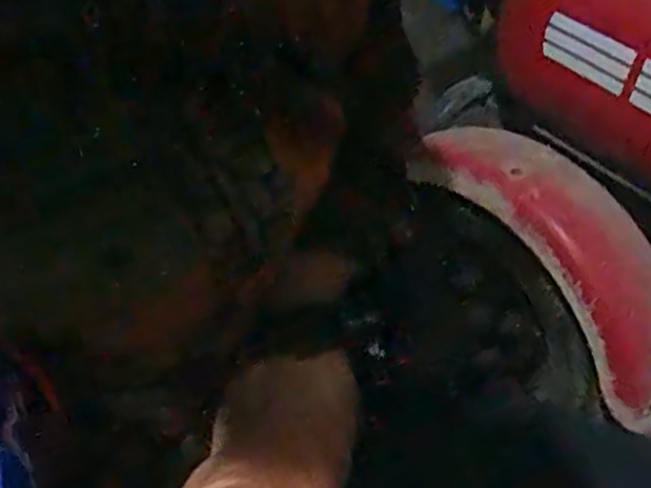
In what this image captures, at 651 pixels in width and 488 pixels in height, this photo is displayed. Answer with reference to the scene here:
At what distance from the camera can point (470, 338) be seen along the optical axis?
74.7cm

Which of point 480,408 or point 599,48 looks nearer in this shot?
point 599,48

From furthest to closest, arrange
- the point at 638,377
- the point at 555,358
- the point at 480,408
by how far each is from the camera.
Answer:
1. the point at 480,408
2. the point at 555,358
3. the point at 638,377

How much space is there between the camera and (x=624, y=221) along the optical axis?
63.1 centimetres

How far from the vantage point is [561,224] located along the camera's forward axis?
62.1 centimetres

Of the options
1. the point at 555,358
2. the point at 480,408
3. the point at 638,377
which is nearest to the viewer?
the point at 638,377

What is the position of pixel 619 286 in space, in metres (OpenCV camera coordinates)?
(0.259, 0.038, 0.585)

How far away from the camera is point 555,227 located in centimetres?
61.3

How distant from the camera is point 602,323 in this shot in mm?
581

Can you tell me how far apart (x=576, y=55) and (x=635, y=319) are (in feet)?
0.834

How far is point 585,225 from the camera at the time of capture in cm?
62.2

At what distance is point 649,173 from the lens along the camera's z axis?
65.9 cm

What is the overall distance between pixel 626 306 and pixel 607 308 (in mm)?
20

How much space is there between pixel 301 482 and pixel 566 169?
0.534 metres

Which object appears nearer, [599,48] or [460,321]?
[599,48]

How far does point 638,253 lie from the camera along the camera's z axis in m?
0.612

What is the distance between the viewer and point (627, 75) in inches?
23.75

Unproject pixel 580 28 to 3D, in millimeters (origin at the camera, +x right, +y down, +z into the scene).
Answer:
(237, -201, 622)

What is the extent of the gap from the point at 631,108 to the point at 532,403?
312mm

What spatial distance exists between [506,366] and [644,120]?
288 millimetres

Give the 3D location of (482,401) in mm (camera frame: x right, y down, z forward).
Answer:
(174, 175, 746)

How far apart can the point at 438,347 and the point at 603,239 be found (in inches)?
9.45
